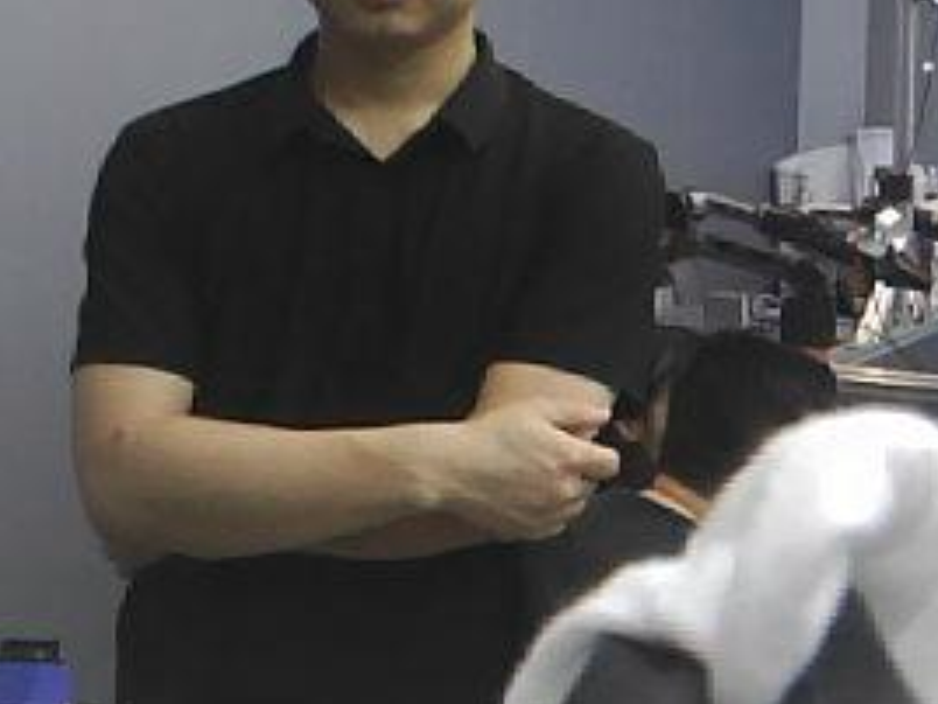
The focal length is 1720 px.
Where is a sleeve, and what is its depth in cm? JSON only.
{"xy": [138, 313], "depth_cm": 115.9}
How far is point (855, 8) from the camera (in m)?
5.591
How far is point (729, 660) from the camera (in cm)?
10.4
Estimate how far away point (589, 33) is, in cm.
443.5
